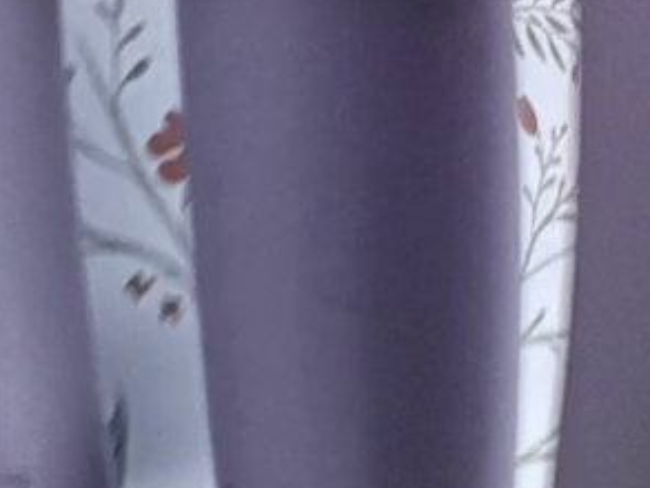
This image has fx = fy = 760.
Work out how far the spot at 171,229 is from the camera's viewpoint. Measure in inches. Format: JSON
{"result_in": 4.5}

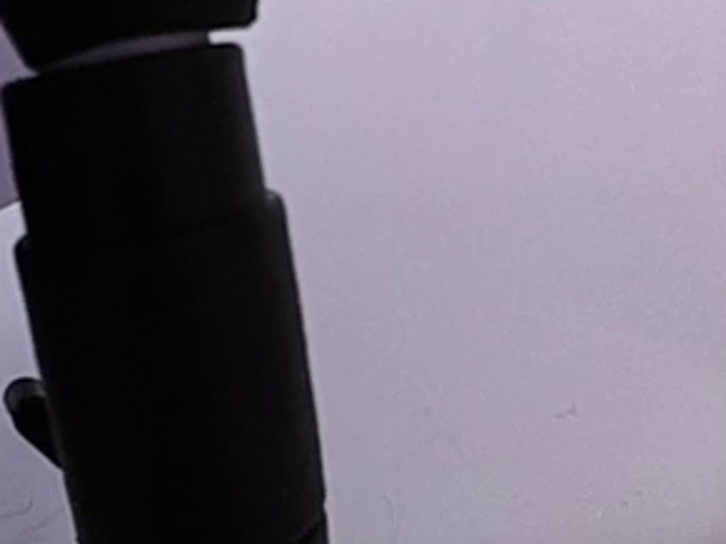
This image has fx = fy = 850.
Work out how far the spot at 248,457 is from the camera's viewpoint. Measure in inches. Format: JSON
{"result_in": 2.6}

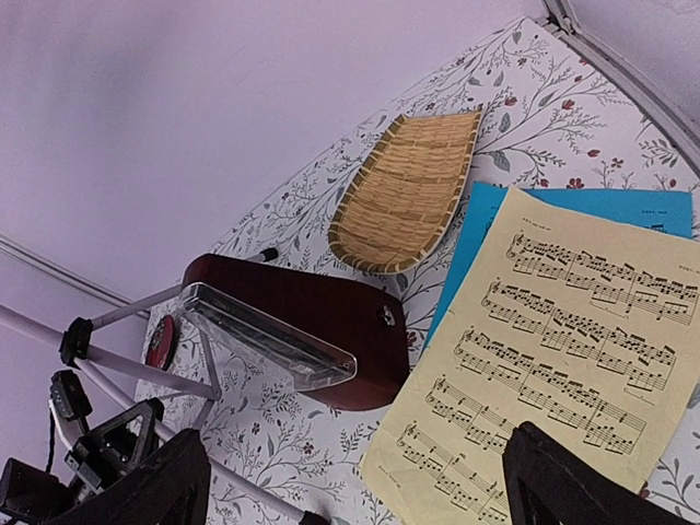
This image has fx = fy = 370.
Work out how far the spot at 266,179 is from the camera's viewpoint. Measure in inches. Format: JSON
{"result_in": 26.1}

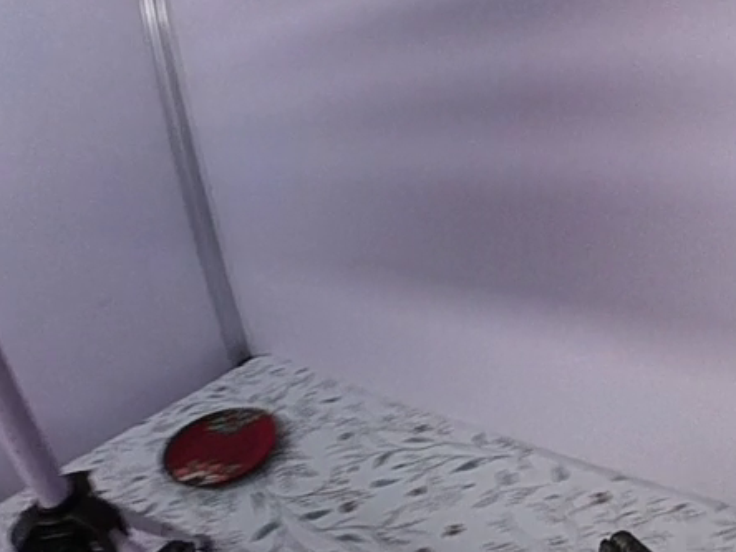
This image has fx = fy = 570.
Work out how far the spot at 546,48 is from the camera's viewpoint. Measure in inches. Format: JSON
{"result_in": 16.2}

